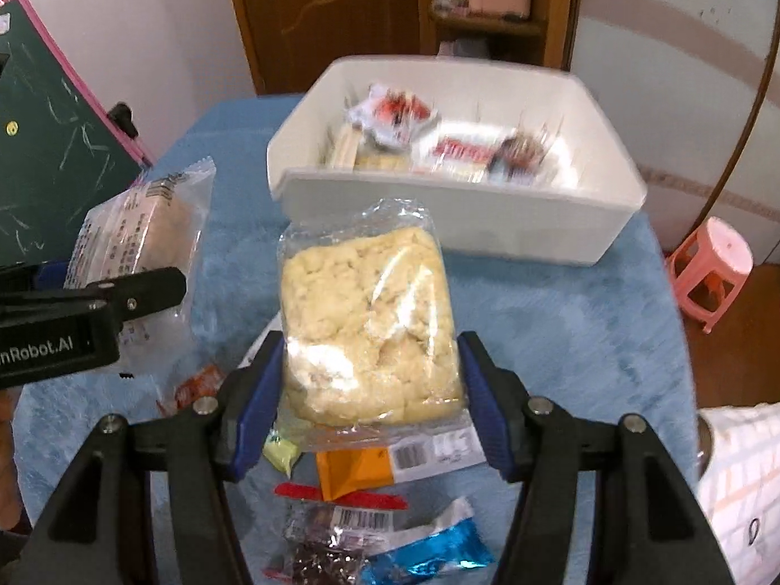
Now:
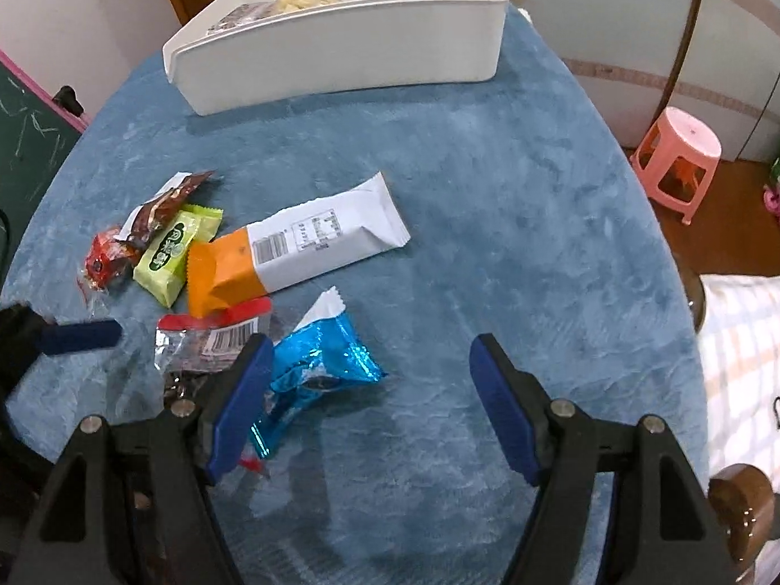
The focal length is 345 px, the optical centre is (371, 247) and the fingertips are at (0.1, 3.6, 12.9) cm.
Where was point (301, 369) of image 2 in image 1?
[435, 561]
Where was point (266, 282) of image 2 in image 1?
[399, 478]
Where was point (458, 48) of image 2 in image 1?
[578, 237]
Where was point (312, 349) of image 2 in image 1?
[444, 546]
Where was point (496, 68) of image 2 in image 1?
[603, 253]
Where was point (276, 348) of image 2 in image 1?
[415, 543]
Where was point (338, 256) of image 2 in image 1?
[464, 463]
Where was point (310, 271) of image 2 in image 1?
[438, 472]
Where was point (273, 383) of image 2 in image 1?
[412, 567]
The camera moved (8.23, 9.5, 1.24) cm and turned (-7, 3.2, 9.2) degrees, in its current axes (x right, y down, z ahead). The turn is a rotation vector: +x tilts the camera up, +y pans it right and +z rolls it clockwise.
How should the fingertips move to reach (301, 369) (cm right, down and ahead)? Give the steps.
Same point in image 1: (435, 561)
Lens distortion: too large to triangulate
Depth by eye ≈ 13.3 cm
Right of the camera ≈ -2.9 cm
Down from the camera ≈ 5.0 cm
From the fingertips = (right, down, depth) - fingertips = (-2.9, 5.0, 13.3) - (0.1, 3.6, 12.9) = (-3.0, 1.4, 0.4) cm
Between the fingers? maybe
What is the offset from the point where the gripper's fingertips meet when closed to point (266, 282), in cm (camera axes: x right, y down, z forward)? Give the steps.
Same point in image 1: (399, 478)
Lens distortion: too large to triangulate
Depth by eye ≈ 17.5 cm
Right of the camera ≈ -5.5 cm
Down from the camera ≈ 1.8 cm
From the fingertips = (right, down, depth) - fingertips = (-5.5, 1.8, 17.5) - (0.1, 3.6, 12.9) = (-5.6, -1.8, 4.6) cm
Between the fingers? no
